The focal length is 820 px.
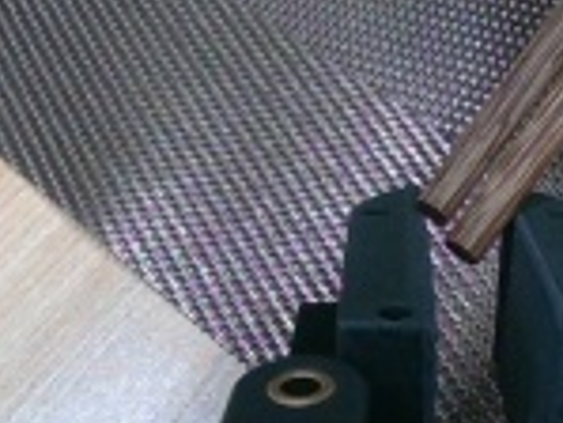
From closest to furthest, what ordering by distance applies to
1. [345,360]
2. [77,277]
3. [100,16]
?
[345,360], [77,277], [100,16]

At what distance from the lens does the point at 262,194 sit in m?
0.14

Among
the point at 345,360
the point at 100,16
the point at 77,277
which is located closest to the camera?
the point at 345,360

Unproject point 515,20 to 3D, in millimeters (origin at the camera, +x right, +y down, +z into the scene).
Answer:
(42, -34, 142)

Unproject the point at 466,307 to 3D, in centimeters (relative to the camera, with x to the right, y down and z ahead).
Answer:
(2.6, 1.4, 11.3)

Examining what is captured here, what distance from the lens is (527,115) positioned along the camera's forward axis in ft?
0.31

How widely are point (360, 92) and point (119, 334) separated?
0.06 meters

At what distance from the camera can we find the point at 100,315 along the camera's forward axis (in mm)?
137

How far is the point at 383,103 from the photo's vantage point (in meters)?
0.14

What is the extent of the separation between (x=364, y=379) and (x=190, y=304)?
0.07 m

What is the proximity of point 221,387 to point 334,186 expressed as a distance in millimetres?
37

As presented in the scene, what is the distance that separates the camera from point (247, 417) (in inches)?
2.70

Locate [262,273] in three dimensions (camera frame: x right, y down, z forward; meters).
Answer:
(-0.003, 0.010, 0.134)

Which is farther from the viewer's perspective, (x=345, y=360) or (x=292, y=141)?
(x=292, y=141)

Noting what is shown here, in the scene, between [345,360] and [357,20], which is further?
[357,20]

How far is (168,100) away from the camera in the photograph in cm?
15.2

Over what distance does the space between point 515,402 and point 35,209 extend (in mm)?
93

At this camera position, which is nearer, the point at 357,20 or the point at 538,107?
the point at 538,107

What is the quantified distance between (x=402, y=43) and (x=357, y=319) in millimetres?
81

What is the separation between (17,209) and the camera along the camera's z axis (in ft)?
0.49

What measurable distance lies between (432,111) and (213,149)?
1.51 inches

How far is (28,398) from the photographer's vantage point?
134mm

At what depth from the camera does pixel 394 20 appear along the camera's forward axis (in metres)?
0.15
